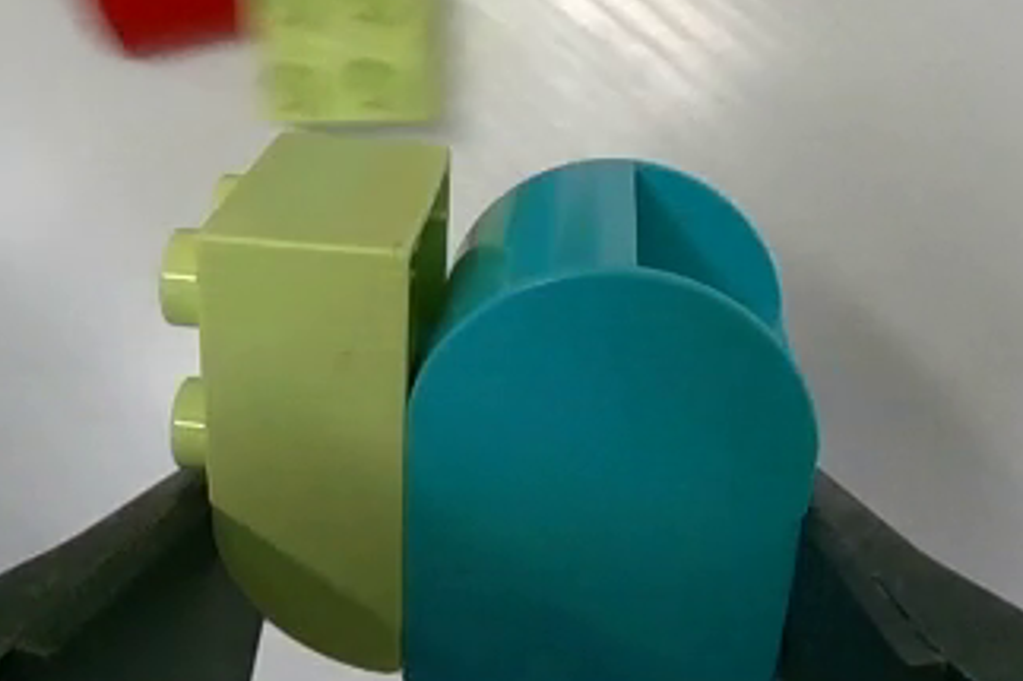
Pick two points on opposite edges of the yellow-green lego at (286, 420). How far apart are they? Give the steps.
True size ≈ 4.7 cm
Edges: (265, 613), (319, 134)
Apparent size = √((319 - 265)² + (613 - 134)²) = 482 px
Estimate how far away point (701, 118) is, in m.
0.24
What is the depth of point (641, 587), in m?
0.11
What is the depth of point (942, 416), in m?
0.24
